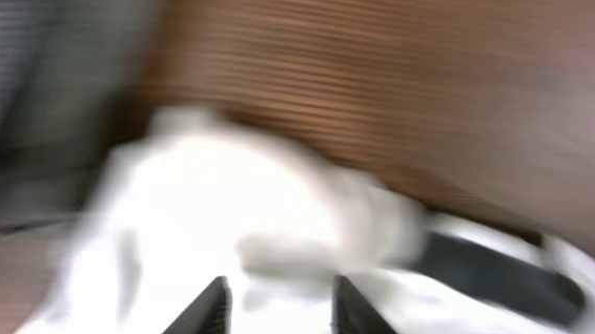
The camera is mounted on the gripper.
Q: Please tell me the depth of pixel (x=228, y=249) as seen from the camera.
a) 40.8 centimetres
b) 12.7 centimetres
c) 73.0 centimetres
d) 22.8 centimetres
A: b
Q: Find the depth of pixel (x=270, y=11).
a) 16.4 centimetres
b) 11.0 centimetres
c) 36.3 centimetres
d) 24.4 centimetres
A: b
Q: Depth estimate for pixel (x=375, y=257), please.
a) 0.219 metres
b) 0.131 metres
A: b
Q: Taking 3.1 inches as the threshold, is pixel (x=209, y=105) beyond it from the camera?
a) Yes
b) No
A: a
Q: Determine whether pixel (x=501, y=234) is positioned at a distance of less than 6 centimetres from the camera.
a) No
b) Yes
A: a
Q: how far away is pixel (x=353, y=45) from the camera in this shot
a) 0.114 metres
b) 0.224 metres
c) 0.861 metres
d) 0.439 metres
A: a
